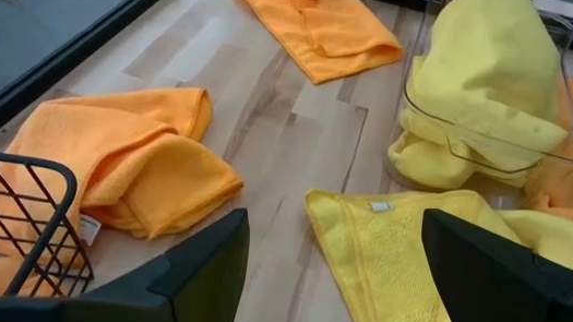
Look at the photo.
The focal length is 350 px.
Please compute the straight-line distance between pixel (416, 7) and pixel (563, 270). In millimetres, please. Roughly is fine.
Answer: 616
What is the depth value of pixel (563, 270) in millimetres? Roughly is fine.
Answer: 64
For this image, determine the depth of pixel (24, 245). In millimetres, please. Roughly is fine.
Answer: 292
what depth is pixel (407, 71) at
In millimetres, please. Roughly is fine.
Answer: 482
